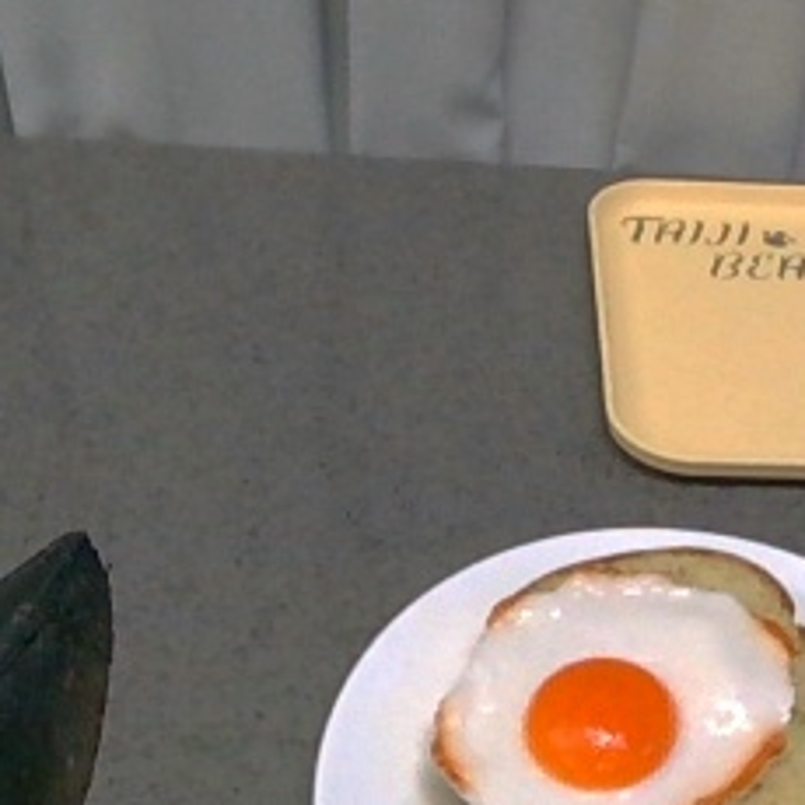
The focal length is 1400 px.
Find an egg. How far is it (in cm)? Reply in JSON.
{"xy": [614, 712], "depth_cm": 36.6}
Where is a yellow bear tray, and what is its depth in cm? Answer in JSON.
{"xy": [803, 330], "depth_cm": 63.8}
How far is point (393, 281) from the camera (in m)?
0.66
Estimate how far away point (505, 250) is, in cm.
68.6
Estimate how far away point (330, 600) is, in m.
0.47
